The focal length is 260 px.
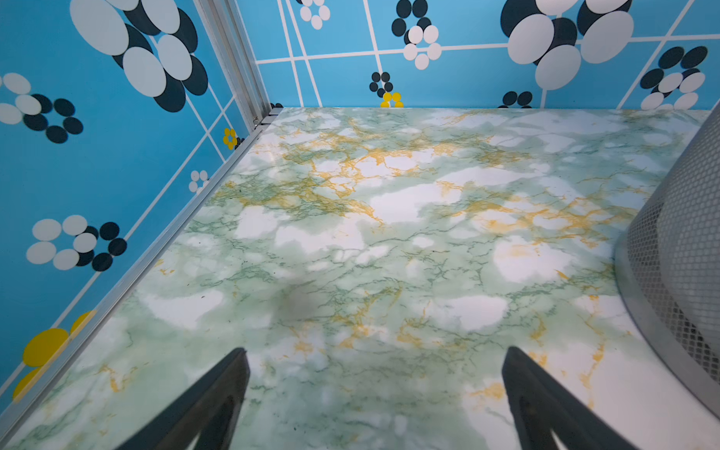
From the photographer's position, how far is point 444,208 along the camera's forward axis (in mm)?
251

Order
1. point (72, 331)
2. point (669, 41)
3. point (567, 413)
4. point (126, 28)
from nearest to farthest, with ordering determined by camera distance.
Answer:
point (567, 413), point (72, 331), point (126, 28), point (669, 41)

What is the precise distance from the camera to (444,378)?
16.2 centimetres

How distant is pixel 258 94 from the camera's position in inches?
17.53

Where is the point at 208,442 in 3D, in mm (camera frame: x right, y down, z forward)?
(-46, 62, 84)

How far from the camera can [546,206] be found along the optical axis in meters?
0.239

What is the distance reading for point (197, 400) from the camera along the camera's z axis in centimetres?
7.5

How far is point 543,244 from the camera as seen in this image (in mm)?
213

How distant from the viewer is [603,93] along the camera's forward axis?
0.361m

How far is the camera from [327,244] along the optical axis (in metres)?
0.240

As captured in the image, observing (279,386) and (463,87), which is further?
(463,87)

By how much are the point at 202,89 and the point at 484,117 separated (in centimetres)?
39.0

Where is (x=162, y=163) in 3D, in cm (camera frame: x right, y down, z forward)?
(-22.7, -6.8, 30.6)

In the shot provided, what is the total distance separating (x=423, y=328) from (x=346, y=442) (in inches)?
3.01

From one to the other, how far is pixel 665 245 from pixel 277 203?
0.306 metres

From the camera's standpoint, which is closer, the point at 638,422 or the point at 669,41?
the point at 638,422

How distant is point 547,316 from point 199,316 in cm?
25.7

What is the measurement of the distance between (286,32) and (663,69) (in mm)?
541

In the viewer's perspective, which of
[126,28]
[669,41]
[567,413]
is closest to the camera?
[567,413]

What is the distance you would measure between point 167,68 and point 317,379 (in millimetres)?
351

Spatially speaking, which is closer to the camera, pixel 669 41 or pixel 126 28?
pixel 126 28

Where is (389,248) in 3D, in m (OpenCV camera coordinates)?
(0.027, 0.019, 0.228)

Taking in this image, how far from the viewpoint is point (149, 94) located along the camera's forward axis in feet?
0.940
